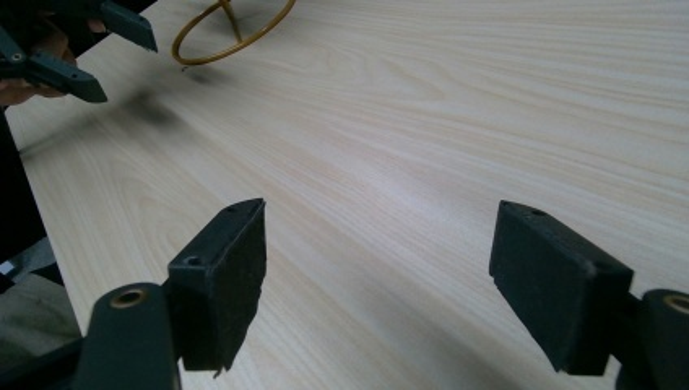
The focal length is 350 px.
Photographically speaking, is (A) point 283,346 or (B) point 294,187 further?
(B) point 294,187

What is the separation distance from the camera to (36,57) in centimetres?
23.5

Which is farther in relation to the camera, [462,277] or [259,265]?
[462,277]

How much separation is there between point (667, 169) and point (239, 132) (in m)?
0.246

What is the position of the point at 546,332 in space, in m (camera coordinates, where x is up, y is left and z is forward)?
(-0.030, -0.044, 0.076)

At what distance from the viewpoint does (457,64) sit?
22.6cm

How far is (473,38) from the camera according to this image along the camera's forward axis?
23.7 cm

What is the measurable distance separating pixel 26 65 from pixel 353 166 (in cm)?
23.2

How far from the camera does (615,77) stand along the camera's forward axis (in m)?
0.178

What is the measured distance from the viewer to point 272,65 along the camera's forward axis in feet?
1.023

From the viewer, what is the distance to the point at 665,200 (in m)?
0.136

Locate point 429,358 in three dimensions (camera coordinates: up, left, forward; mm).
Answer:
(-61, -32, 131)

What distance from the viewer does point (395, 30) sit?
0.276 m

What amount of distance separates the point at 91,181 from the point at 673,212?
380 millimetres

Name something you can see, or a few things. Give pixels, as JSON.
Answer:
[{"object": "yellow wire ring", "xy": [231, 30]}]

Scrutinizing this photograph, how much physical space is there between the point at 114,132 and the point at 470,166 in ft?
1.100

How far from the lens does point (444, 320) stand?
13.7 cm

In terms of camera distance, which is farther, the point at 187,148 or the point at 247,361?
the point at 187,148
